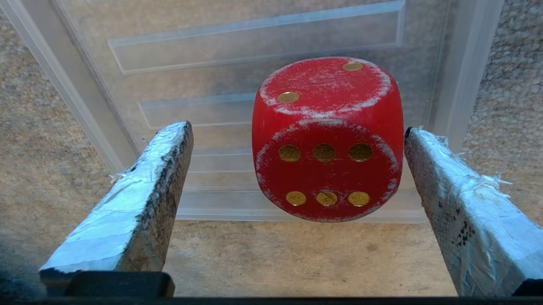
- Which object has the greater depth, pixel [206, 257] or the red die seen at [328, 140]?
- pixel [206, 257]
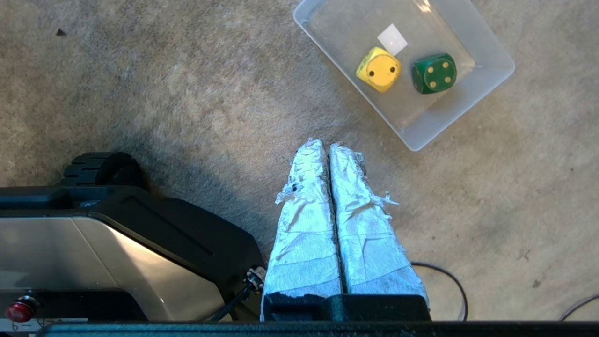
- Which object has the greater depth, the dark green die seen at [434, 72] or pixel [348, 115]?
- pixel [348, 115]
